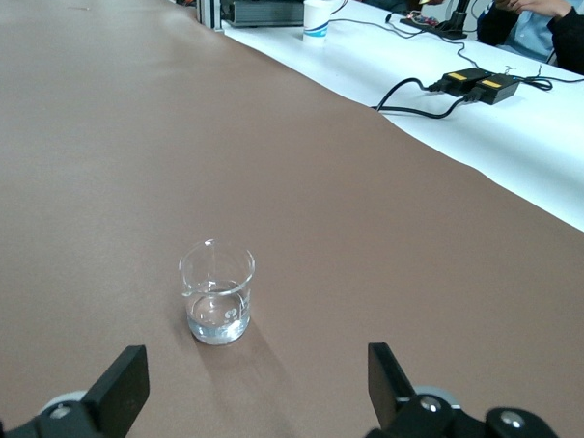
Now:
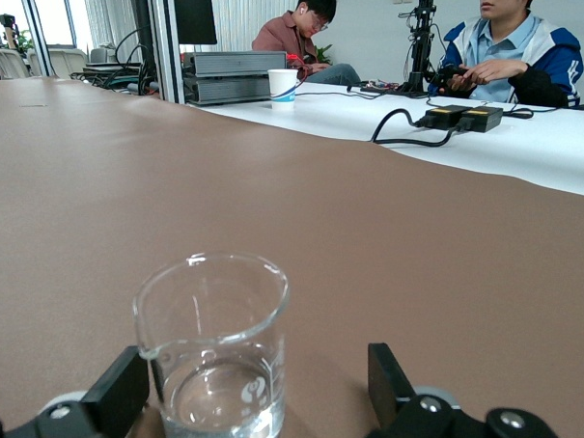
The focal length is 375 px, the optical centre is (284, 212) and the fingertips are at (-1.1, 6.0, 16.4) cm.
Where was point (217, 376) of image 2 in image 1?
[216, 299]
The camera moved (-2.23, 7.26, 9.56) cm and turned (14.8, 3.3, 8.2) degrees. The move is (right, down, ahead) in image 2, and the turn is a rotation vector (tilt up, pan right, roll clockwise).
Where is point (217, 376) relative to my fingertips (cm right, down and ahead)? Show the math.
In image 1: (216, 299)
Lens distortion: small
With the camera's turn undone = (216, 299) rotated by (-14.8, -3.3, -8.2) degrees = (207, 424)
Parallax in y = 424 − 376 = 48 px
Pixels from centre = 424 − 212 = 212 px
Depth = (focal length × move down − pixels from centre × move ahead) / parallax = (375 × 7.26 − 212 × 9.56) / 48 = (2722.5 − 2026.72) / 48 = 695.78 / 48 = 14.5 cm
Right of the camera = (x − centre x) × depth / focal length = (217 − 284) × 14.5 / 375 = -2.6 cm
Down from the camera = (y − centre y) × depth / focal length = (376 − 212) × 14.5 / 375 = 6.3 cm
Offset = (right, down, depth) − fingertips = (-2.6, 6.3, 14.5) − (-1.1, 6.0, 16.4) = (-1.5, 0.3, -1.9) cm
Between the fingers? yes
